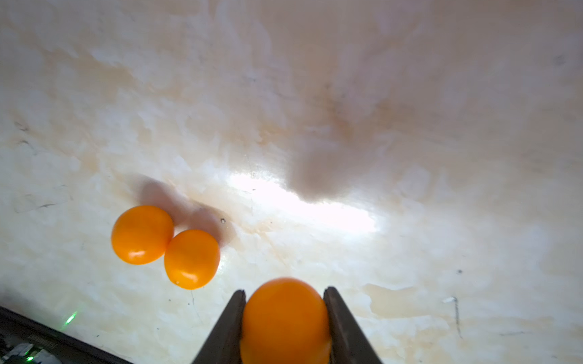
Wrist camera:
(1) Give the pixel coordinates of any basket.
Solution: Not in this picture
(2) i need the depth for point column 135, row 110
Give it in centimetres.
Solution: 12.2
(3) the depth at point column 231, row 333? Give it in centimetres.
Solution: 7.2
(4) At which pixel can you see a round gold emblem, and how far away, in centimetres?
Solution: Not in the image
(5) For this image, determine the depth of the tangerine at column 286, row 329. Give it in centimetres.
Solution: 7.3
